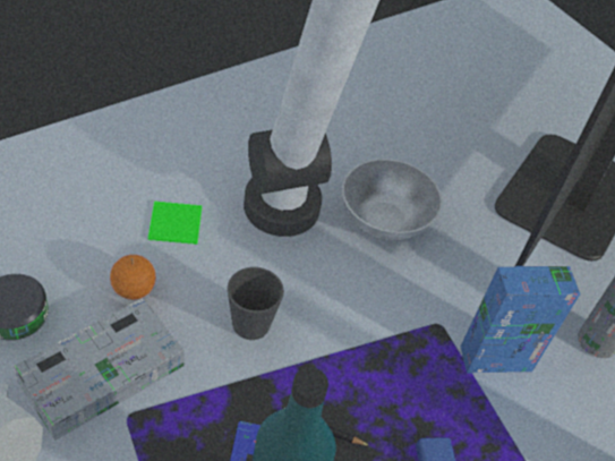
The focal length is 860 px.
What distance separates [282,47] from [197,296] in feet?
5.520

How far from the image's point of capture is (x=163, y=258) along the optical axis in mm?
1168

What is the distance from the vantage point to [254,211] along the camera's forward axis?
1.202 meters

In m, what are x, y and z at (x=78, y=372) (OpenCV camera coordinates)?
(-0.270, 0.167, 0.996)

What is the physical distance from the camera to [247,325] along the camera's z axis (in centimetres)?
106.7

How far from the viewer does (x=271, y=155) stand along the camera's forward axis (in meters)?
1.124

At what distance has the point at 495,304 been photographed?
1.014 m

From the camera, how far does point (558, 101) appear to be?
149.0cm

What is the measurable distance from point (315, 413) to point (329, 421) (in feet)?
1.012

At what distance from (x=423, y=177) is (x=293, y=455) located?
1.950 ft

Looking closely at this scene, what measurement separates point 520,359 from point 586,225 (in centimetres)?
29.5

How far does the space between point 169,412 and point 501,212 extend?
0.581 meters

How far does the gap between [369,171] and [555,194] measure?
13.36 inches

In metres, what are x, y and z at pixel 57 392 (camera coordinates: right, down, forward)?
(-0.290, 0.188, 0.976)

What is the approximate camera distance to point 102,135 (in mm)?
1308

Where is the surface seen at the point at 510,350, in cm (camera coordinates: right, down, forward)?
(24.8, 14.8, 107.6)

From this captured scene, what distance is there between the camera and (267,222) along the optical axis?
1.197 metres

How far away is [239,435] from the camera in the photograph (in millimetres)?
1010
